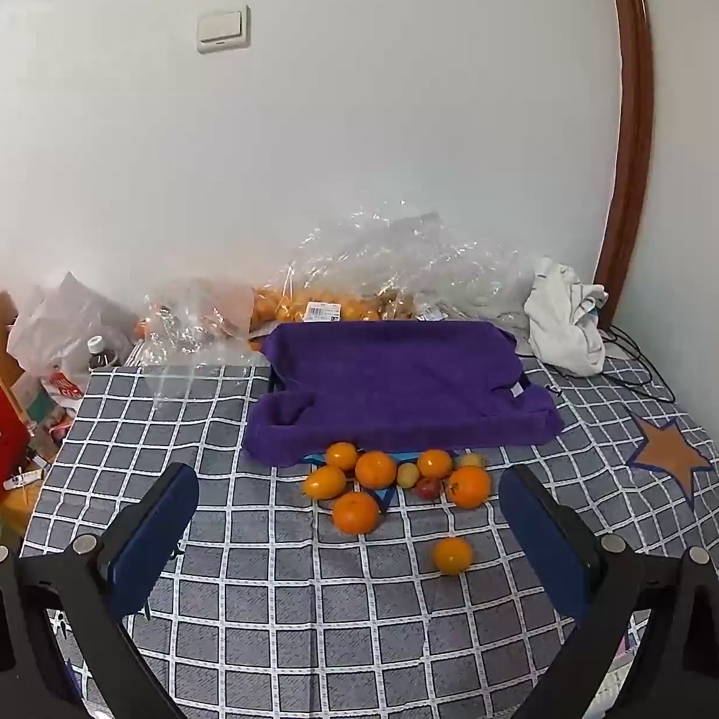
Of the two objects, the white cloth near x=561, y=307 and the purple towel near x=389, y=386, the one with the shorter real length is the white cloth.
direction to move the purple towel near x=389, y=386 to reach the white cloth near x=561, y=307, left or right: right
the depth move for the orange near x=356, y=513 to reach the purple towel near x=389, y=386, relative to the camera, is farther
In this photo, the way the orange near x=356, y=513 must go, left or right, to reach the white cloth near x=561, y=307 is right.
the depth move for the white cloth near x=561, y=307 to reach the orange near x=356, y=513, relative to the camera, is closer
